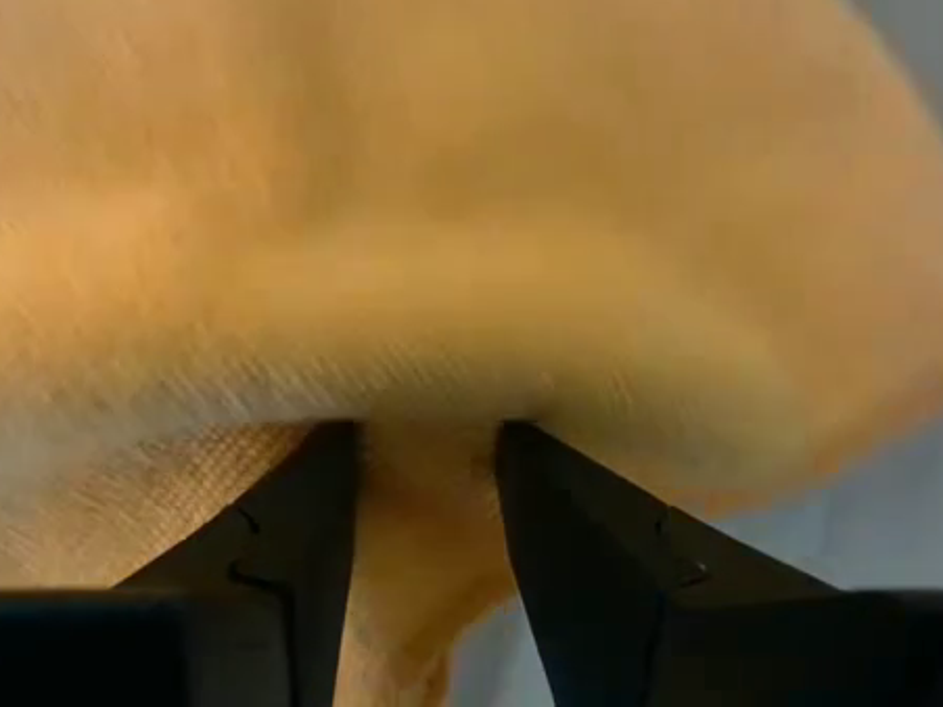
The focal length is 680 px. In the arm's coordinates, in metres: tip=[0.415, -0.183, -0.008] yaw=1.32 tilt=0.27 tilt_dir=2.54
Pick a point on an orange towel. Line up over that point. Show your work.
Orange towel: at (421, 425)
Spot straight below the gripper: (437, 454)
Offset right in the image ≈ -0.004 m
Offset up in the image ≈ 0.006 m
Image right, in the arm's axes = (cos(yaw), sin(yaw)) = (cos(1.32), sin(1.32)) = (0.248, 0.969)
Image up, in the arm's axes = (-sin(yaw), cos(yaw)) = (-0.969, 0.248)
Move = offset right × image right + offset up × image up = -0.004 × (0.248, 0.969) + 0.006 × (-0.969, 0.248) = (-0.007, -0.002) m
Goal = tip + move = (0.415, -0.183) + (-0.007, -0.002) = (0.408, -0.185) m
Length of the move = √((-0.007)² + (-0.002)²) = 0.007 m
Lined up already (within 0.02 m)? 0.007 < 0.02, so yes
